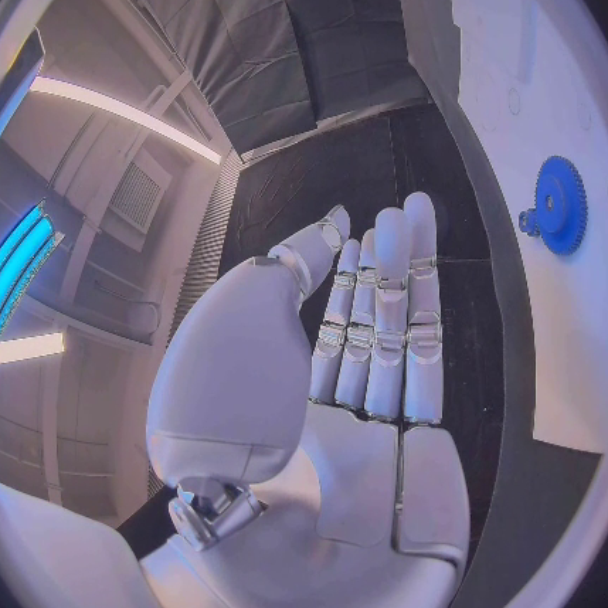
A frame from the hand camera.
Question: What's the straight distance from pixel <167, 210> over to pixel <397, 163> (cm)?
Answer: Estimated: 219.6 cm.

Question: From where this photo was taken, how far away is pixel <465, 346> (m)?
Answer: 0.511 m from the camera.

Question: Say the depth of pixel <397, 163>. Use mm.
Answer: It's 757 mm away.

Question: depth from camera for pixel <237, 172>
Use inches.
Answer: It's 55.6 in away.

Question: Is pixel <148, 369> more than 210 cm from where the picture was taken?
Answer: No.

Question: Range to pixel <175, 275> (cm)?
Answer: About 137.9 cm.

